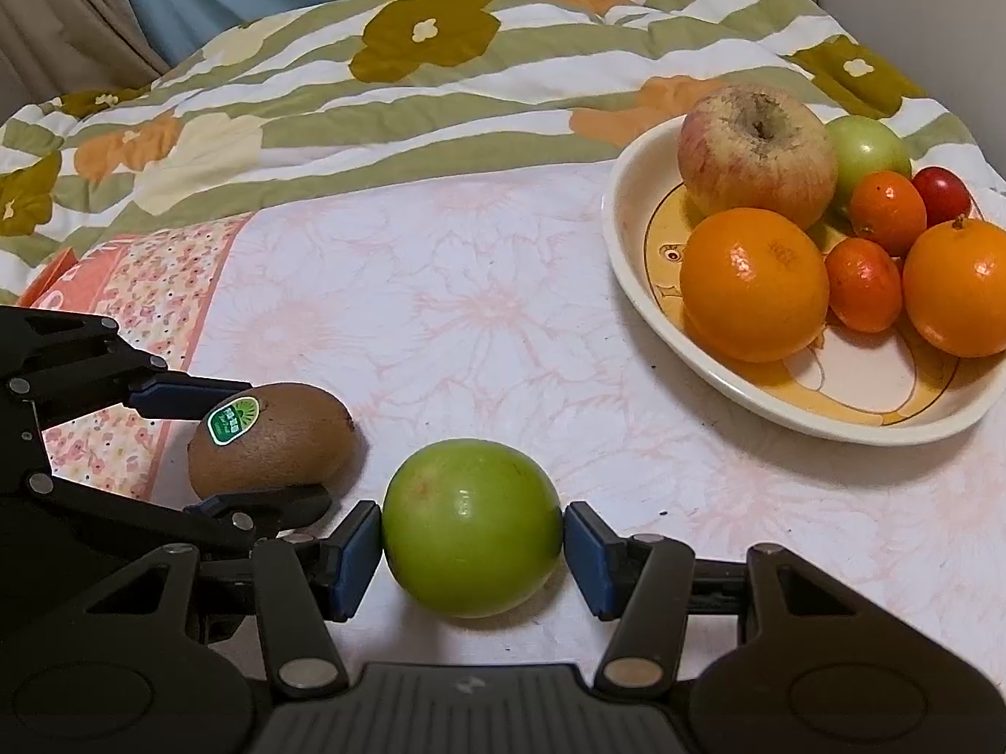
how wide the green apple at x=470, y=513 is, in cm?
4.4 cm.
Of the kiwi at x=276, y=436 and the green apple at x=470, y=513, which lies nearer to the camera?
The green apple.
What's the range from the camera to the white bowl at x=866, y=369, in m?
0.183 m.
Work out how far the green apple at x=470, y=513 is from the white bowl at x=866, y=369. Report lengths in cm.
17.4 cm.
